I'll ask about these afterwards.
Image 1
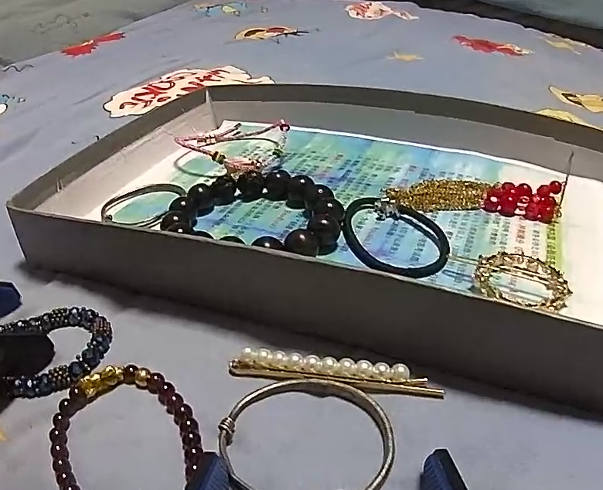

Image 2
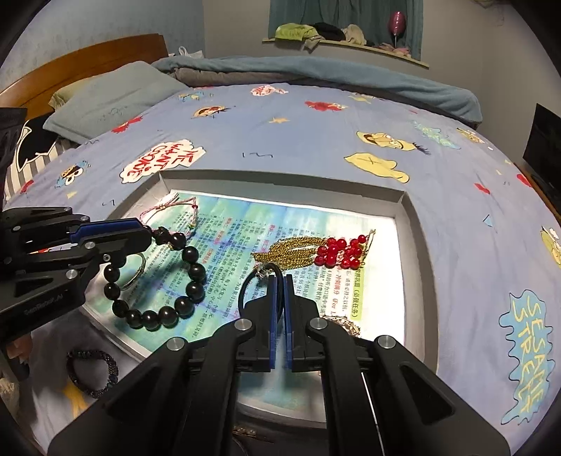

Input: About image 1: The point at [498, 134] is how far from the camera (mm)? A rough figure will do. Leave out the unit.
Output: 274
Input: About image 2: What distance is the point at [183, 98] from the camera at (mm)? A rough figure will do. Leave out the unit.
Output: 690
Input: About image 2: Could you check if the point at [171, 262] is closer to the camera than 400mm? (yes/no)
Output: yes
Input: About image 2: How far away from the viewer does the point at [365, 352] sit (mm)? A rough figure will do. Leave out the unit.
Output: 66
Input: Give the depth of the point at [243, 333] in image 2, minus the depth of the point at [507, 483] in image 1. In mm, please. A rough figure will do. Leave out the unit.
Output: -32
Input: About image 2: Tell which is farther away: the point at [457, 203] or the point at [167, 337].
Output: point at [457, 203]
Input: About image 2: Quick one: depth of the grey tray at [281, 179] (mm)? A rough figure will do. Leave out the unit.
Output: 211
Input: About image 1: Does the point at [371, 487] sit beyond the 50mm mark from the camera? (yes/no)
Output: yes
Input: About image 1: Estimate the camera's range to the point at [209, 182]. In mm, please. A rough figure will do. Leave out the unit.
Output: 274
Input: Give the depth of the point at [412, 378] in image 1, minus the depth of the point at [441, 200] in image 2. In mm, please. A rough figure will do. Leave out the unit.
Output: -89
